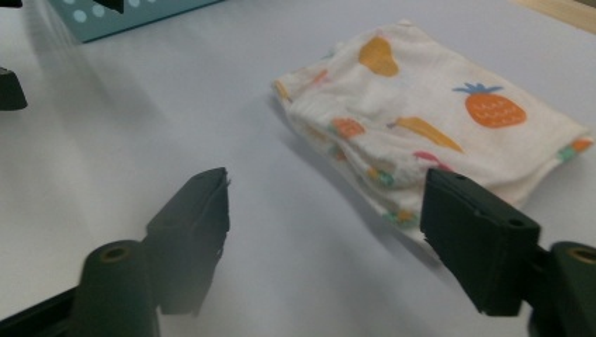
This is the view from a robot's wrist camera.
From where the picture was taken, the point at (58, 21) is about 30cm away.
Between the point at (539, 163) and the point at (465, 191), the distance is 10cm.
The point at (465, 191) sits 8cm from the camera.
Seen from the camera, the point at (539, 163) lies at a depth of 15cm.
